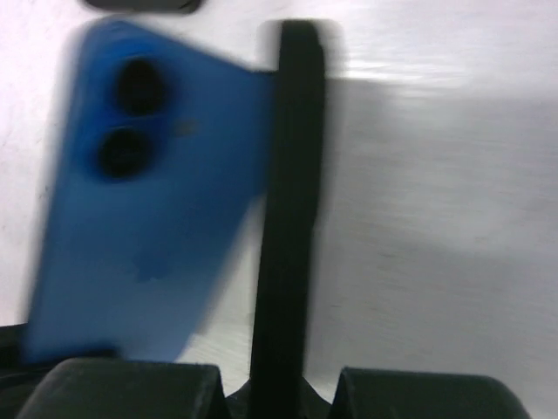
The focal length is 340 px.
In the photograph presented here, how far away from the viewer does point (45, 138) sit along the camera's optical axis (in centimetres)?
17.7

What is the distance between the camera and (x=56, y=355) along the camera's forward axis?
126 mm

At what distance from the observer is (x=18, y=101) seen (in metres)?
0.17

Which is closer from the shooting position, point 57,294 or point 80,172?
point 80,172

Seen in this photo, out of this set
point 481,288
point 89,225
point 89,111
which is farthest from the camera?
point 481,288

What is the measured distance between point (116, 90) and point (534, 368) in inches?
6.64

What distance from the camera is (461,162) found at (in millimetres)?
110

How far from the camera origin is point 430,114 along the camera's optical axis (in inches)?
4.23

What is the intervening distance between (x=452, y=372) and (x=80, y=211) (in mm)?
155

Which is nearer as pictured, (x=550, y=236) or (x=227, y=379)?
(x=550, y=236)

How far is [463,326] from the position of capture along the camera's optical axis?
0.437 ft

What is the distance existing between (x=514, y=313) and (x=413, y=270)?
38 mm

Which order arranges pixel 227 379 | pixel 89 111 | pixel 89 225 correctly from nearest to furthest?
pixel 89 111 → pixel 89 225 → pixel 227 379

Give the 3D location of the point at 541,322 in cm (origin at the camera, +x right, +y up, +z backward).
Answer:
(9.4, -4.1, -12.1)

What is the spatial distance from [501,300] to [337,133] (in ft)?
0.28

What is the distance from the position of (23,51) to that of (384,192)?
0.18m

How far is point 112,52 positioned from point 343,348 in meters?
0.15

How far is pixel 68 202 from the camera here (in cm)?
9.3

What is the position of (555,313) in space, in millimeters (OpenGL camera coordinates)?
(97, -37, -118)

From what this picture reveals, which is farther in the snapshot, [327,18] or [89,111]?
[327,18]

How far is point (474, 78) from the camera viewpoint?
99 millimetres

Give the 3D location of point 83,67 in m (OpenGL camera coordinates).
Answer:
(-0.041, 0.030, -0.072)

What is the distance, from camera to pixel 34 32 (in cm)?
15.4
